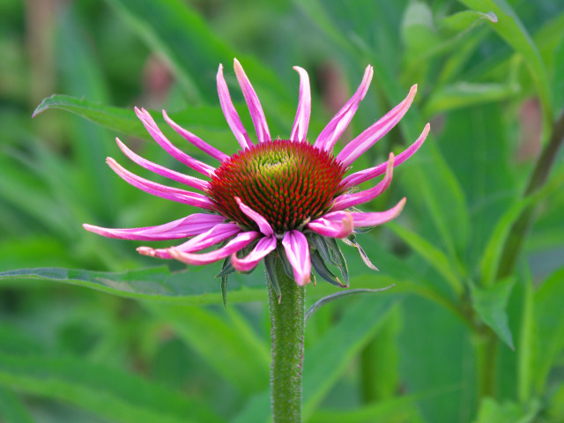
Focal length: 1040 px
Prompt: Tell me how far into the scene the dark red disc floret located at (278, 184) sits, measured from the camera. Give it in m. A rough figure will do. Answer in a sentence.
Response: The dark red disc floret located at (278, 184) sits about 0.25 meters away.

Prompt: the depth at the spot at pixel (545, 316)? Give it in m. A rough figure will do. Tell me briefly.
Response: Somewhere near 0.32 meters.

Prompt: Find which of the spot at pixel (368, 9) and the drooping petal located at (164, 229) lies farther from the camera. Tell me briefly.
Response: The spot at pixel (368, 9), by depth.

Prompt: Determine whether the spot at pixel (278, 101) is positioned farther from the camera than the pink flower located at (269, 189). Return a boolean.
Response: true

